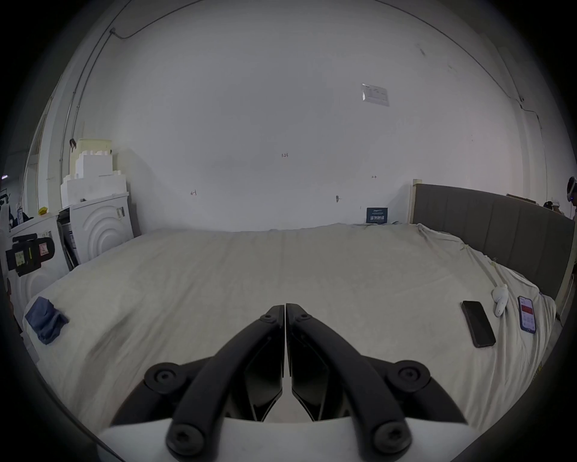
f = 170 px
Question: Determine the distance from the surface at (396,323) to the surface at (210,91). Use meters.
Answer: Best guess: 1.517 m.

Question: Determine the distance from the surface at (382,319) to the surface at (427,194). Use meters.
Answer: Best guess: 0.974 m.

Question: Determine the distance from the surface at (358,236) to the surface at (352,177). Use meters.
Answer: Best guess: 0.443 m.

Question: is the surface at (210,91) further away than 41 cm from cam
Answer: Yes

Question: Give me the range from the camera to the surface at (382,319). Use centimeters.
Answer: Looks like 31.1 cm.

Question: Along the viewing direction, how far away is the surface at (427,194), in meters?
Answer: 0.849 m.

